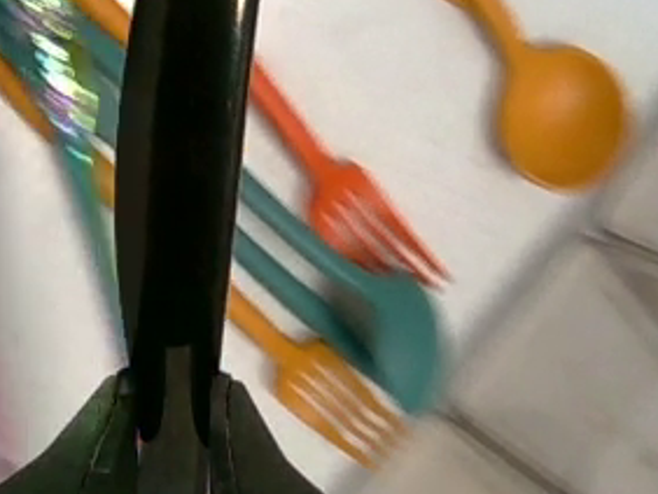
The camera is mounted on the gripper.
Prompt: How far do you reckon the teal spoon at [388, 318] is from the red fork at [341, 201], in cm? Roughly is fine. Number only.
Response: 4

Prompt: How far do you reckon the black knife at [190, 96] is from pixel [523, 245], in cm? Roughly is fine. Number only.
Response: 21

Prompt: How far do you reckon pixel [393, 103] is from pixel [243, 17], in cm? Roughly is fine. Number only.
Response: 16

